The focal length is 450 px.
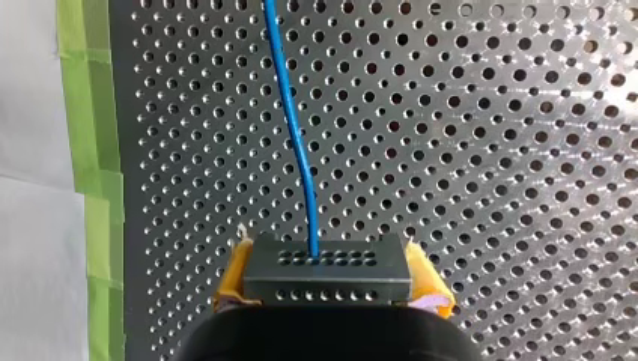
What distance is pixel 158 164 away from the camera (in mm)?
389

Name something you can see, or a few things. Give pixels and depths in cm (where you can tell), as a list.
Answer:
- dark grey connector block (327, 266): 11.1 cm
- blue cable (297, 143)

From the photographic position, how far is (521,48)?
303 millimetres

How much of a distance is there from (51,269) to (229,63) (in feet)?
0.931

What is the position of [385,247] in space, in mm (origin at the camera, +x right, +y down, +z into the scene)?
(17, 14, 118)

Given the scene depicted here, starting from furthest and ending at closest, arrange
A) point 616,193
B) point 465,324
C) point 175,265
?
point 175,265
point 465,324
point 616,193

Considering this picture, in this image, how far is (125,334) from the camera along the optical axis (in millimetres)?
447

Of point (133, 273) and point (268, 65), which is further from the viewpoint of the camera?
point (133, 273)

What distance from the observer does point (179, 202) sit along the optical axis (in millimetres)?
397

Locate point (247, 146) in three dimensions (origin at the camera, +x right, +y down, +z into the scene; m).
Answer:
(-0.059, -0.038, 0.366)

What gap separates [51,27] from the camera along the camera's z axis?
381 millimetres

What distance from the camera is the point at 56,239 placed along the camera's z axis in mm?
440

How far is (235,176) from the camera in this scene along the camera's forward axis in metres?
0.375

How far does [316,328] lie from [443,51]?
0.909 ft

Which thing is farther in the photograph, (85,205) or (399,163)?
(85,205)

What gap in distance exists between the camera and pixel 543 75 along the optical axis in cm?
30.3

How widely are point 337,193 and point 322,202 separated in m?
0.015

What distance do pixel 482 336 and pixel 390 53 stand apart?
232 millimetres
